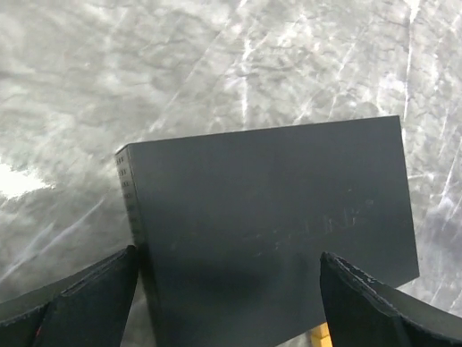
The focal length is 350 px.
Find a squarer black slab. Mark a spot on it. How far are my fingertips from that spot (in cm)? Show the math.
Where the fingertips would meet: pixel (226, 258), depth ≈ 14.9 cm
Squarer black slab: pixel (237, 214), depth ≈ 14.9 cm
Forward = object depth - fingertip depth = 14.9 - 14.9 = 0.0 cm
Right of the fingertips ≈ 0.4 cm
Down from the fingertips ≈ -1.9 cm
Straight-line distance = √(forward² + right² + down²) = √(0.0² + 0.4² + (-1.9)²) = 1.9 cm
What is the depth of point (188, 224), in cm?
13.9
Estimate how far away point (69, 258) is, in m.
0.141
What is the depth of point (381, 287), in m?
0.102
